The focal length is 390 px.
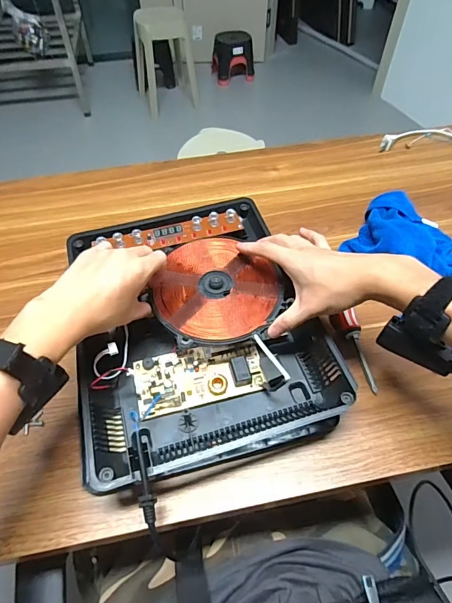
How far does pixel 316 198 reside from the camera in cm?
67.6

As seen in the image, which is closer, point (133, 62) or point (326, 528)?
point (326, 528)

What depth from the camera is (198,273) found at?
0.48 metres

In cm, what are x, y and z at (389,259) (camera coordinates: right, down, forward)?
(15.8, -4.1, 38.5)

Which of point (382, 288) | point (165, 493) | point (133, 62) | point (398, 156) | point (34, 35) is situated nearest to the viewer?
point (382, 288)

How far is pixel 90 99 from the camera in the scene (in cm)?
228.8

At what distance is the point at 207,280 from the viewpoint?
473 mm

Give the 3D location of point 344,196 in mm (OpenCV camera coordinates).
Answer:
(205, -181, 681)

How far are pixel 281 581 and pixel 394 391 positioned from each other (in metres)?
0.24

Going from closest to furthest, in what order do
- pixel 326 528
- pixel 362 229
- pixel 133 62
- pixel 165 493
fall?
pixel 165 493 → pixel 326 528 → pixel 362 229 → pixel 133 62

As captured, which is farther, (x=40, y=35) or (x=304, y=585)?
(x=40, y=35)

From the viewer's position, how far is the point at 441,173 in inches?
28.53

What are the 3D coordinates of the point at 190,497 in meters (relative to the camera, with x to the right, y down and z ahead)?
(-0.036, 0.199, 0.405)

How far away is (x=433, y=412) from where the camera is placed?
45.2 centimetres

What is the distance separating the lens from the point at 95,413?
1.312 feet

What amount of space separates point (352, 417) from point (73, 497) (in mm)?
307

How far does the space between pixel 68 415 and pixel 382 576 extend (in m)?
0.40

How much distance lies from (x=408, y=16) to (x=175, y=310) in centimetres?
256.2

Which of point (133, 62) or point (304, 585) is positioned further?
point (133, 62)

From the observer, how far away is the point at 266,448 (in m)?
0.43

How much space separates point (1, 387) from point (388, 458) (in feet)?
1.23

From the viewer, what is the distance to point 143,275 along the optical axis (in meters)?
0.40

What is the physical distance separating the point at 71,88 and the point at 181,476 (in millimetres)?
2411
